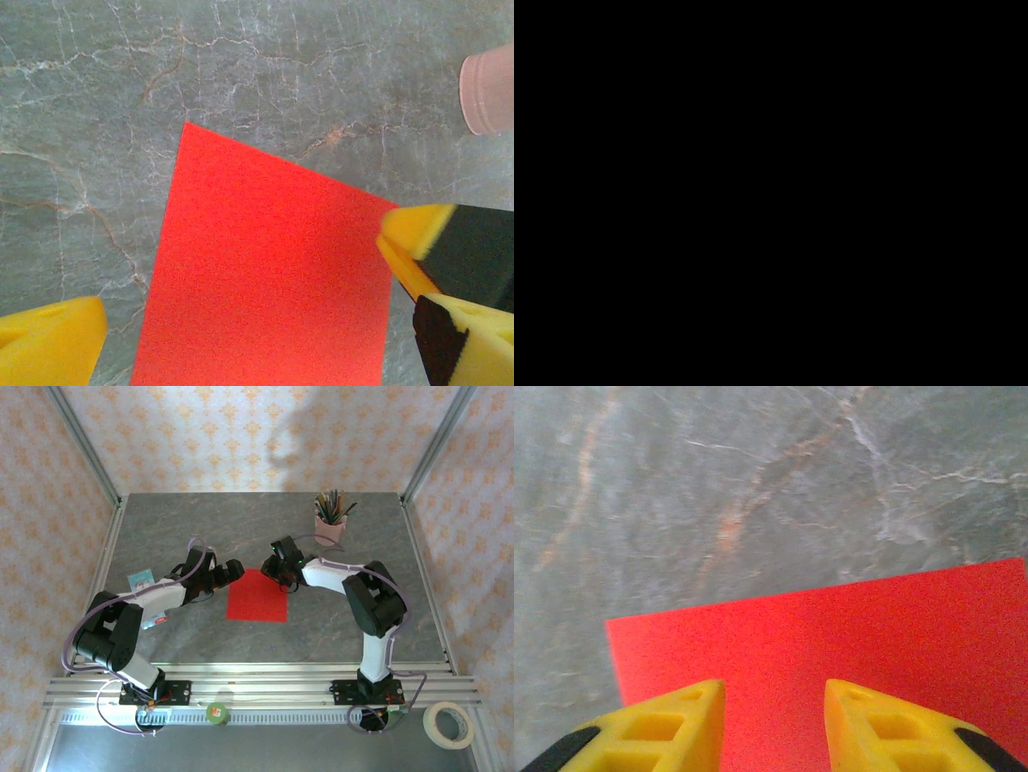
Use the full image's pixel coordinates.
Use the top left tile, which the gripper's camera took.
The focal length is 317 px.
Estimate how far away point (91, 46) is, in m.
0.125
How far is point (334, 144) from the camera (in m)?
0.213
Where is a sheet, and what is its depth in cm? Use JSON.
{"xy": [265, 273], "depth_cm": 17.6}
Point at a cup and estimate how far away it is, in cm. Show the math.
Position in the image: (490, 89)
Edges: (486, 51), (486, 132)
Size in the image = 132 - 51 = 81 px
Real size ≈ 8.7 cm
Distance = focal length · real size / size in the image = 317 · 8.7 / 81 = 34.0 cm
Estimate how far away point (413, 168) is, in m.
0.279
